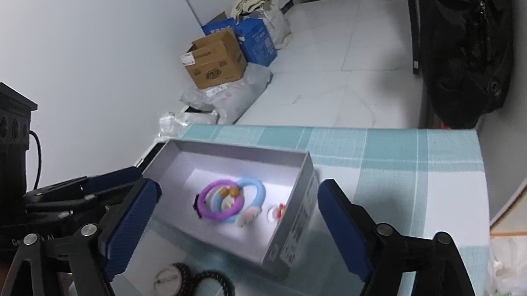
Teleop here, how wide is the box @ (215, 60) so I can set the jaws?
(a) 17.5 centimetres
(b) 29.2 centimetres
(b) 29.2 centimetres
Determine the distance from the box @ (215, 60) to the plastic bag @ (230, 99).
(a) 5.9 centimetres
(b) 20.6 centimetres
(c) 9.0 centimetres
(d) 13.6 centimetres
(b) 20.6 centimetres
